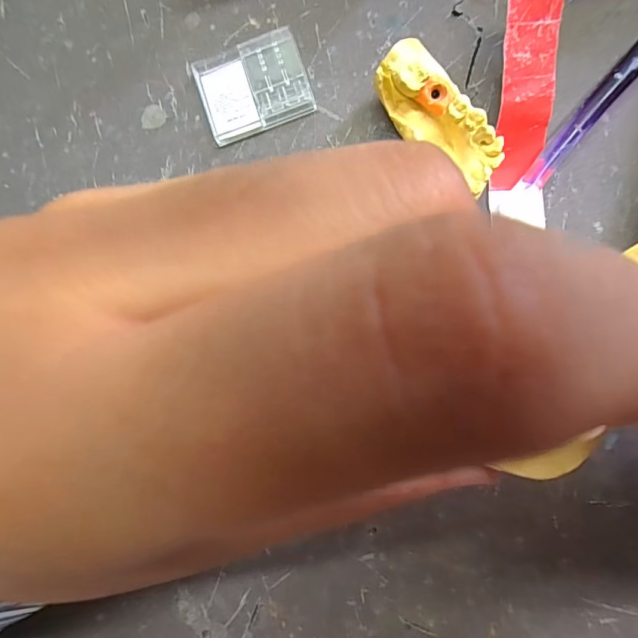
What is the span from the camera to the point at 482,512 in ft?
0.561

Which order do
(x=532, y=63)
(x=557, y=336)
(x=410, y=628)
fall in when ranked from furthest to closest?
(x=410, y=628) > (x=532, y=63) > (x=557, y=336)

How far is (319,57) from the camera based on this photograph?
0.175 metres

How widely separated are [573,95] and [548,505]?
0.533ft

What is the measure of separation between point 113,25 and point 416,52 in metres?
0.131

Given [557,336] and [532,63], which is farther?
[532,63]

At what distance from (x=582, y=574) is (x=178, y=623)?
0.551 feet

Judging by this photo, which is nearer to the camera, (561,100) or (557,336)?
(557,336)

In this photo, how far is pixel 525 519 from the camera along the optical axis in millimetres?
170

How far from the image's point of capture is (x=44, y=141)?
0.612 feet

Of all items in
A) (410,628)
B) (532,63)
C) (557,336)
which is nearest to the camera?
(557,336)

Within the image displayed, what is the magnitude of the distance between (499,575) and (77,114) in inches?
10.37

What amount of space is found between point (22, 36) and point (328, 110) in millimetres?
140

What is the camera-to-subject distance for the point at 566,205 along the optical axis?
0.167 metres

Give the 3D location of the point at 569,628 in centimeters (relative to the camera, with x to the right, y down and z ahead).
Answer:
(10.0, 12.3, 16.9)

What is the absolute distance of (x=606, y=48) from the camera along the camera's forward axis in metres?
0.164

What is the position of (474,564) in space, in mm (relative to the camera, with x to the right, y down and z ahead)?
(63, 100, 172)

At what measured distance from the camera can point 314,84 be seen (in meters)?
0.176

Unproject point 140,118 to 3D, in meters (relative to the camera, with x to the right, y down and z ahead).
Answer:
(-0.077, -0.086, 0.182)

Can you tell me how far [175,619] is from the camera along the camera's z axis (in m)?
0.182

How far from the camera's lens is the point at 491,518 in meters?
0.171
